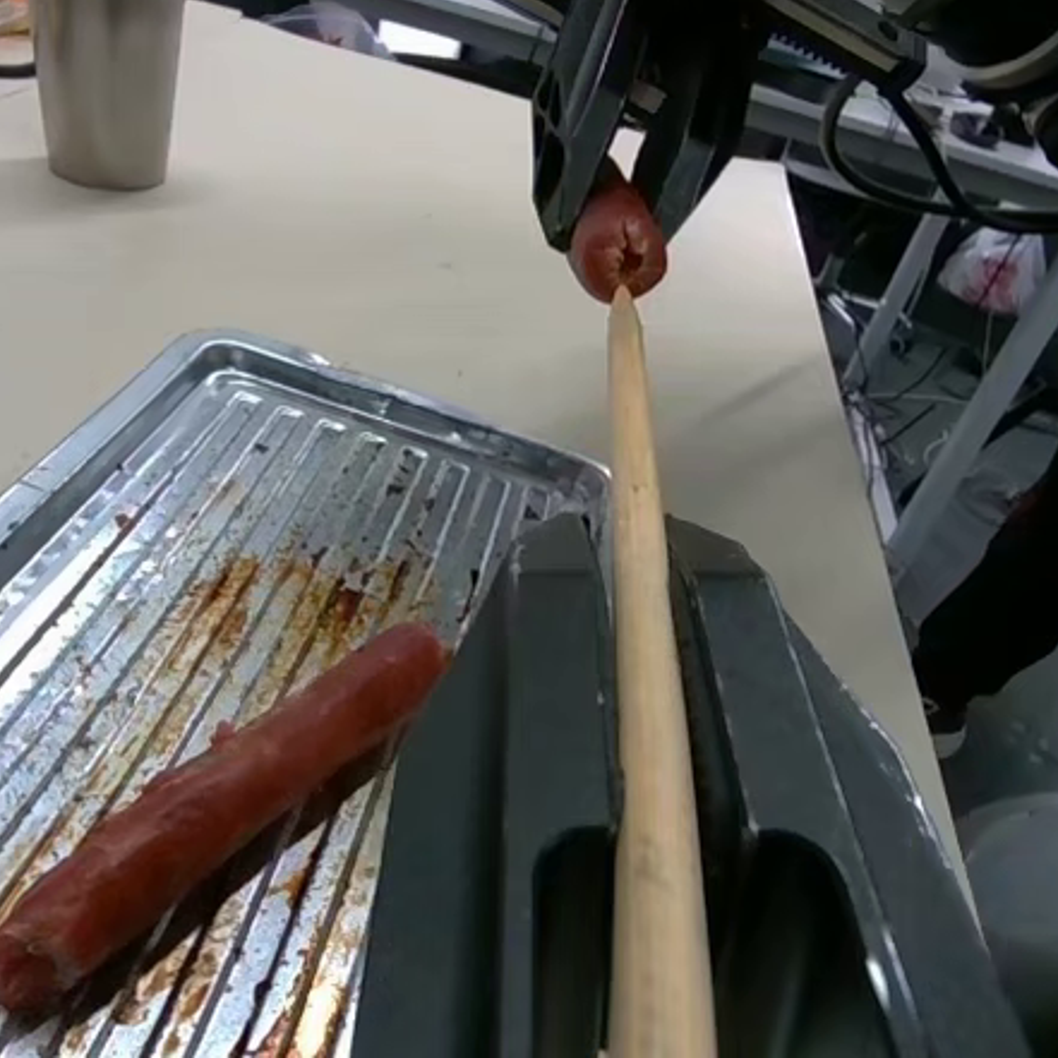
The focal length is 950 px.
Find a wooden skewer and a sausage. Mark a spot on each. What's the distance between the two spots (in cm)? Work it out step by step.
Wooden skewer: pixel (668, 884), depth ≈ 5.7 cm
Sausage: pixel (197, 812), depth ≈ 15.6 cm
Gap in the image plane ≈ 7.1 cm
Depth gap = 15.6 - 5.7 = 9.9 cm
Total distance = √(gap in the image plane² + depth gap²) = √(7.1² + 9.9²) = 12.2 cm
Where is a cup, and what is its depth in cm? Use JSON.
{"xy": [106, 3], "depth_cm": 36.3}
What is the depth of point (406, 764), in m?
0.06
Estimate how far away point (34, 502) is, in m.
0.21
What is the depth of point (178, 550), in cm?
22.5
